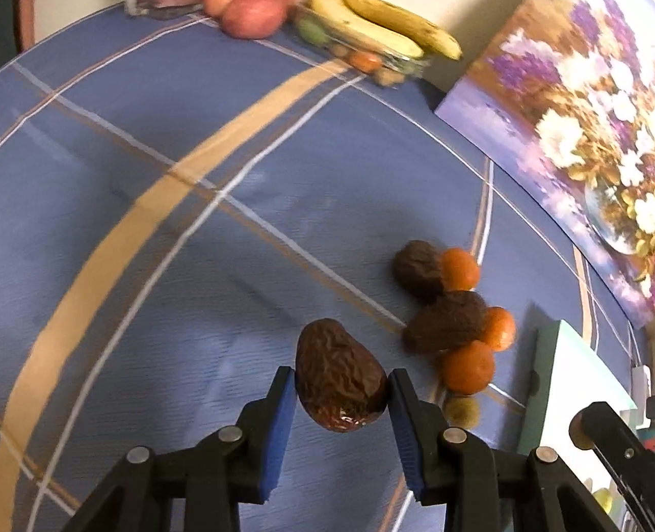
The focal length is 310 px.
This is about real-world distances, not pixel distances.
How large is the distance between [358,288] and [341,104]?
0.202 meters

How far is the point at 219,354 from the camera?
0.524 feet

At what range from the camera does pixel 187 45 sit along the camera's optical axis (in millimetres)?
270

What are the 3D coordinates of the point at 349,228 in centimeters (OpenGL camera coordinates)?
(1.6, 2.7, -22.7)

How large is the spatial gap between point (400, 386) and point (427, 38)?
0.397 metres

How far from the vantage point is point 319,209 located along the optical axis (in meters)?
0.225

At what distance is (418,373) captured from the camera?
197 millimetres

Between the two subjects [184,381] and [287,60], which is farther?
[287,60]

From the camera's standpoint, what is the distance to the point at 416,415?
0.083 meters

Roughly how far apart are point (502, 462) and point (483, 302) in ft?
0.468

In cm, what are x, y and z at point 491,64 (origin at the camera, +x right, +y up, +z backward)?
(19.8, 25.6, -29.0)

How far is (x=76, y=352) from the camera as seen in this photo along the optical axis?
128 millimetres

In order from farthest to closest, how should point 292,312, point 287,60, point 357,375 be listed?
point 287,60
point 292,312
point 357,375

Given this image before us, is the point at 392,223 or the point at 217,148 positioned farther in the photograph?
the point at 392,223

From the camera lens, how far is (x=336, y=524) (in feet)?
0.444

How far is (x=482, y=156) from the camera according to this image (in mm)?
362

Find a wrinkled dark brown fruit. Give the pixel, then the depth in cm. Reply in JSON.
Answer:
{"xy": [338, 380], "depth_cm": 10.3}

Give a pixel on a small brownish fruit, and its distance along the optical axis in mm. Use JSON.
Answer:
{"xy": [461, 410], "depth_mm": 177}

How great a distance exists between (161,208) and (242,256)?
0.215 feet
